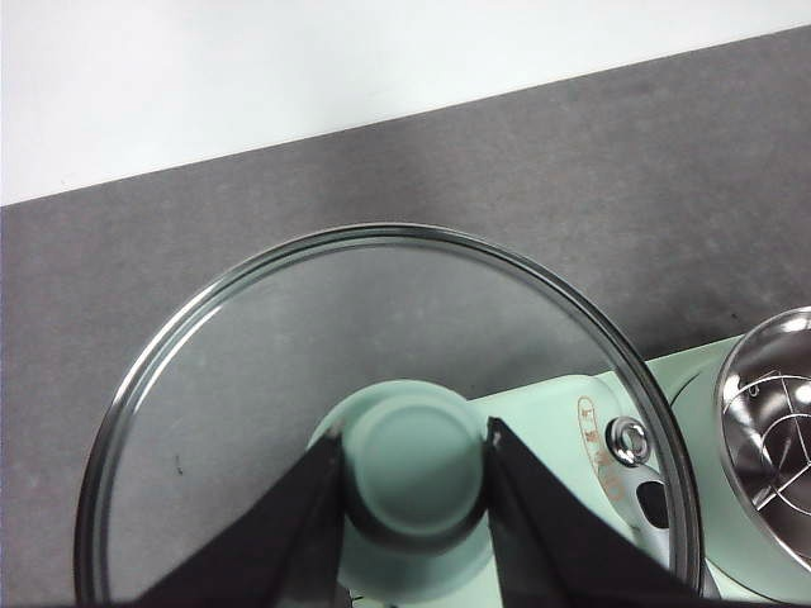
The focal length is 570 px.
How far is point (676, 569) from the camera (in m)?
0.15
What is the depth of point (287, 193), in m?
0.54
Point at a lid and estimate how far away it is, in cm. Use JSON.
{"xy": [288, 361], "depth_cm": 45.1}
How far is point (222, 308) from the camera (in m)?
0.17
